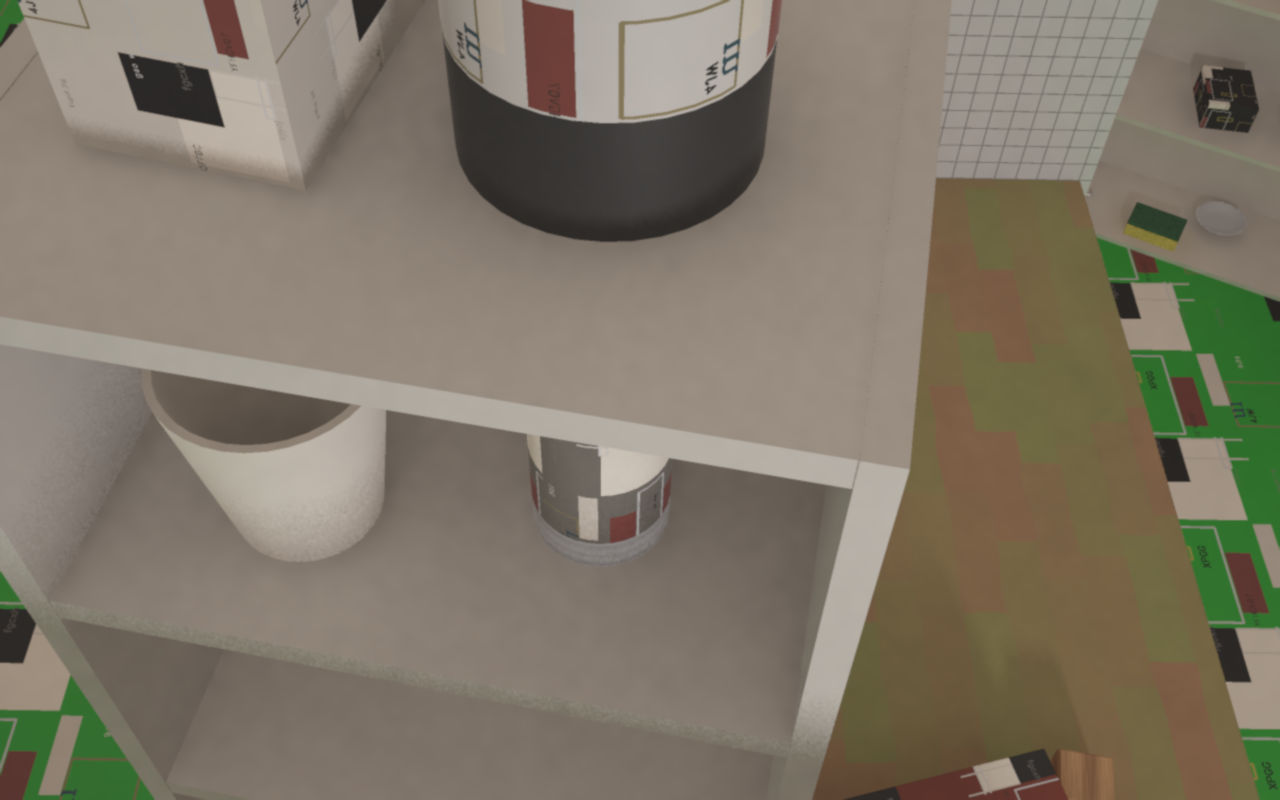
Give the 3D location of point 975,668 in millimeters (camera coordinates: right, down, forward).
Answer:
(243, 195, 972)

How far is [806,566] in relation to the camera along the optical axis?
1.547 ft

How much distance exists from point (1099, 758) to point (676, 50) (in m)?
0.727

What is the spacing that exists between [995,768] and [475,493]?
1.669ft

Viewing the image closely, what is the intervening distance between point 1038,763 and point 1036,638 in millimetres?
145

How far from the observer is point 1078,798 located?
87.4 cm

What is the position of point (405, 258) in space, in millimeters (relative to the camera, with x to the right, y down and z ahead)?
(-61, -37, 349)

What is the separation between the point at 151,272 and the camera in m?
0.344

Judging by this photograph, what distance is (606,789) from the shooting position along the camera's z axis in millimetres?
579

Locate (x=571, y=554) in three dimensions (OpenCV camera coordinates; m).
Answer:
(-0.024, 0.054, 0.468)

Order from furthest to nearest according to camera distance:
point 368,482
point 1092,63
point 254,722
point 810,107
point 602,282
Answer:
point 1092,63, point 254,722, point 368,482, point 810,107, point 602,282

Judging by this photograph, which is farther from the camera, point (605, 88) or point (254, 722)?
point (254, 722)

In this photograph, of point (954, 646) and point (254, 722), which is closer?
point (254, 722)

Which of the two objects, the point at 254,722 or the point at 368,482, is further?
the point at 254,722

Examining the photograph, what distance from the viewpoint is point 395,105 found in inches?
15.26

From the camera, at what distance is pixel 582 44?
12.03 inches

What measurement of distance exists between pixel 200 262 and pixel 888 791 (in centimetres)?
63.4

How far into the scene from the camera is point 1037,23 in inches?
45.78

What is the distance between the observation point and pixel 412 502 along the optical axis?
1.594 feet

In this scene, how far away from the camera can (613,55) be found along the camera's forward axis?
30.8cm

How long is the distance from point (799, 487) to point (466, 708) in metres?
0.204

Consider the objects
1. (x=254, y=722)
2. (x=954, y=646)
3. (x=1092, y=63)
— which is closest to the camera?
(x=254, y=722)

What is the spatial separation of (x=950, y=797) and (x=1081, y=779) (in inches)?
4.02
